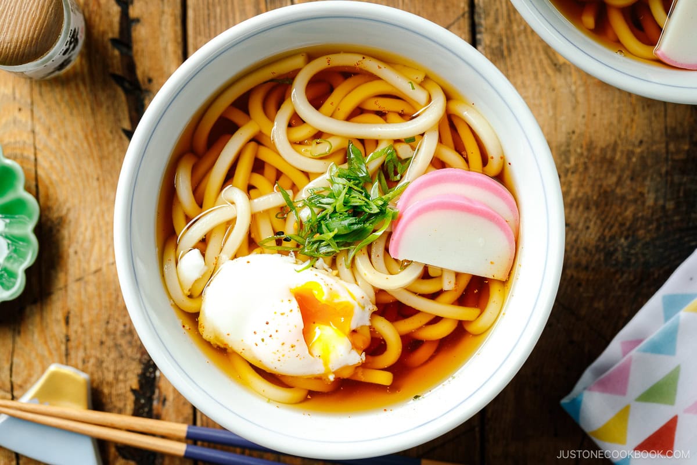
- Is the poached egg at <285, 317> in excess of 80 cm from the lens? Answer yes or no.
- no
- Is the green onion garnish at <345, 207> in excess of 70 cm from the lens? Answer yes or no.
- no
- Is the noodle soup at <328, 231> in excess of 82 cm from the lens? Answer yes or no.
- no
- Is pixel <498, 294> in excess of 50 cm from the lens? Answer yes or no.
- no
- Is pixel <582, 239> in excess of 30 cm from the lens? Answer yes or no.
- yes
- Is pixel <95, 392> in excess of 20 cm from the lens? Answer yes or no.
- yes
